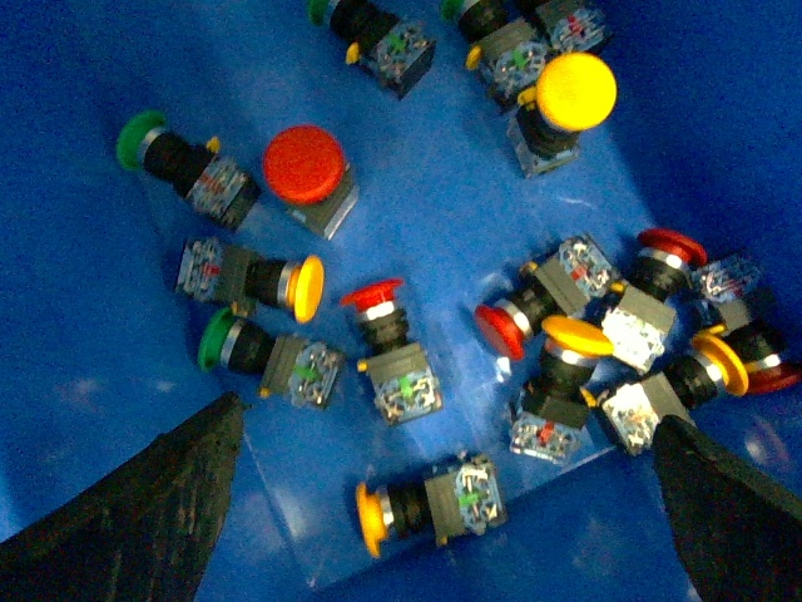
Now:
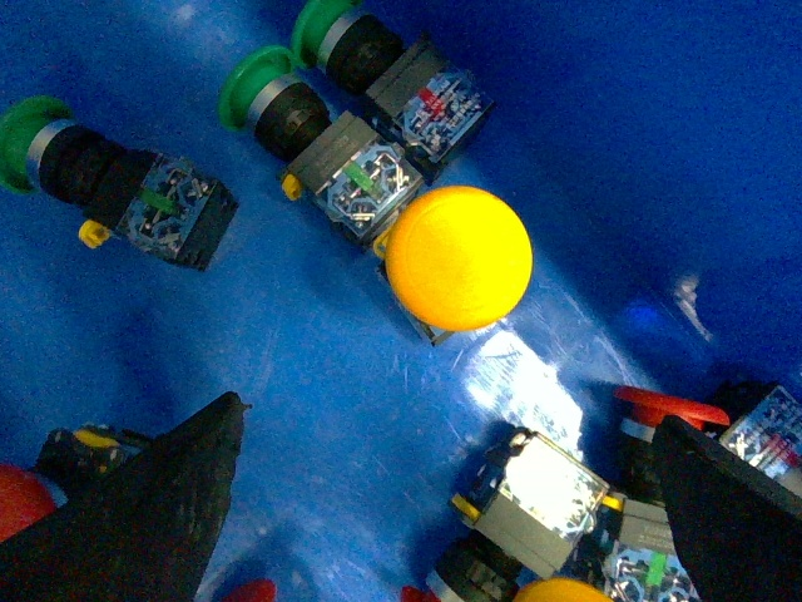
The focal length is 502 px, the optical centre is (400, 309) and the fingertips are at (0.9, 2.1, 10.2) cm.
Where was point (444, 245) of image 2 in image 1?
[566, 81]
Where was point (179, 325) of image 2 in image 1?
[374, 127]
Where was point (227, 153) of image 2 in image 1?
[434, 33]
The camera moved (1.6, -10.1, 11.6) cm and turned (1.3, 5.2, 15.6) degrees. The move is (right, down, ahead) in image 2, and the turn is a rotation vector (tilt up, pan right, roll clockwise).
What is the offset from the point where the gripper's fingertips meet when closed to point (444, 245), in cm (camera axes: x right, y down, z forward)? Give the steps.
In image 1: (566, 81)
Lens distortion: small
Corrected for the turn = (566, 81) rotated by (-1.3, -5.2, -15.6) degrees = (453, 70)
Shift in y = 70 - 245 = -175 px
Pixels from centre = 70 - 309 = -239 px
Depth = (focal length * move down - pixels from centre * move ahead) / shift = (502 * (-10.1) - (-239) * 11.6) / (-175) = (-5070.2 - (-2772.4)) / (-175) = -2297.8 / (-175) = 13.1 cm
Right of the camera = (x - centre x) * depth / focal length = (444 - 400) * 13.1 / 502 = 1.1 cm
Down from the camera = (y - centre y) * depth / focal length = (245 - 309) * 13.1 / 502 = -1.7 cm
From the fingertips = (right, down, depth) - fingertips = (1.1, -1.7, 13.1) - (0.9, 2.1, 10.2) = (0.2, -3.8, 2.9) cm
Between the fingers? no
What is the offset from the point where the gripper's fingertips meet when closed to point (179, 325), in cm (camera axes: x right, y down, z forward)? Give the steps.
In image 1: (374, 127)
Lens distortion: small
Corrected for the turn = (374, 127) rotated by (-1.3, -5.2, -15.6) degrees = (282, 157)
Shift in y = 157 - 325 = -168 px
Pixels from centre = 157 - 309 = -152 px
Depth = (focal length * move down - pixels from centre * move ahead) / shift = (502 * (-10.1) - (-152) * 11.6) / (-168) = (-5070.2 - (-1763.2)) / (-168) = -3307 / (-168) = 19.7 cm
Right of the camera = (x - centre x) * depth / focal length = (179 - 400) * 19.7 / 502 = -8.7 cm
Down from the camera = (y - centre y) * depth / focal length = (325 - 309) * 19.7 / 502 = 0.6 cm
From the fingertips = (right, down, depth) - fingertips = (-8.7, 0.6, 19.7) - (0.9, 2.1, 10.2) = (-9.6, -1.5, 9.5) cm
Between the fingers? no
